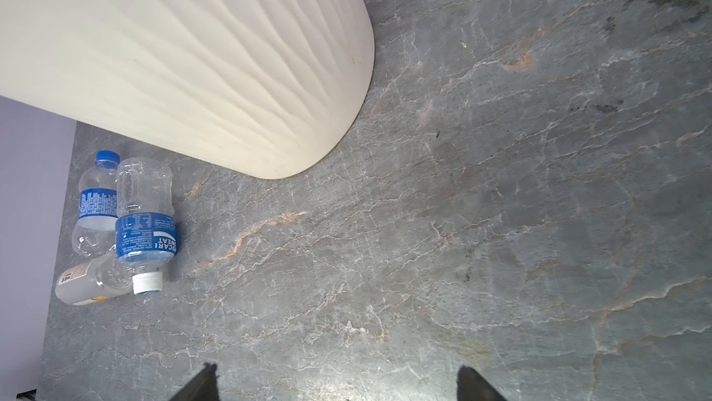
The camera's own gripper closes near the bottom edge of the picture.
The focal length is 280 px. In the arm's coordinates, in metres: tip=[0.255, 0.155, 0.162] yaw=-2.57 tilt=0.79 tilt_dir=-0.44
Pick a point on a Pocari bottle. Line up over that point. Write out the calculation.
Pocari bottle: pixel (147, 245)
Spot straight below the gripper: (420, 321)
Error right in the picture ≈ -0.308 m
Error up in the picture ≈ 0.068 m
Picture right, in the arm's axes = (cos(yaw), sin(yaw)) = (cos(-2.57), sin(-2.57)) = (-0.841, -0.541)
Picture up, in the arm's axes = (-sin(yaw), cos(yaw)) = (0.541, -0.841)
Move = error right · picture right + error up · picture up = -0.308 · (-0.841, -0.541) + 0.068 · (0.541, -0.841) = (0.296, 0.109) m
Goal = tip + move = (0.255, 0.155) + (0.296, 0.109) = (0.551, 0.264) m
Length of the move = √(0.296² + 0.109²) = 0.315 m
Lined up already (within 0.02 m)? 0.315 ≥ 0.02, so no
